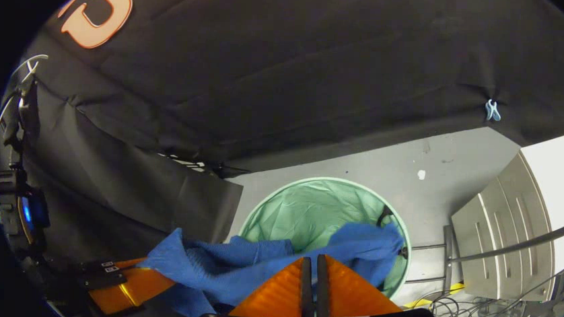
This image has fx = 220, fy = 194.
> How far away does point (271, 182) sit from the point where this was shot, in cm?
134 cm
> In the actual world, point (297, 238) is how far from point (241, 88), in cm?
62 cm
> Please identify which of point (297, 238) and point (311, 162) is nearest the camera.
Point (297, 238)
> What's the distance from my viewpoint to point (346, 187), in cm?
56 cm
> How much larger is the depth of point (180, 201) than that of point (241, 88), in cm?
41 cm
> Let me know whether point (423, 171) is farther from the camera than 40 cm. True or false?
True
